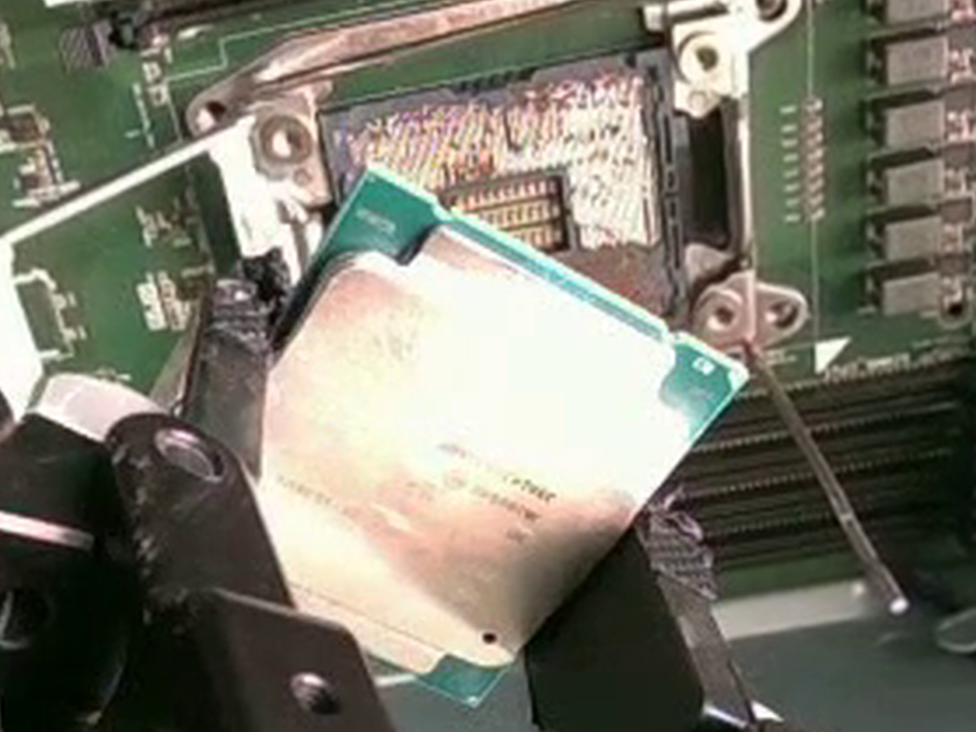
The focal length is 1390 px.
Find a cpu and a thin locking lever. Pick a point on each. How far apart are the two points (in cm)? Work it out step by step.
Cpu: at (474, 432), depth ~ 14.3 cm
Thin locking lever: at (834, 488), depth ~ 22.7 cm
Gap across the image ~ 6.8 cm
Depth gap = 22.7 - 14.3 = 8.4 cm
Total distance = sqrt(gap across the image**2 + depth gap**2) = sqrt(6.8**2 + 8.4**2) = 10.8 cm
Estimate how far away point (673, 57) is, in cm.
22.8
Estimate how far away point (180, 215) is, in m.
0.247
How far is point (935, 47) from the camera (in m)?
0.226
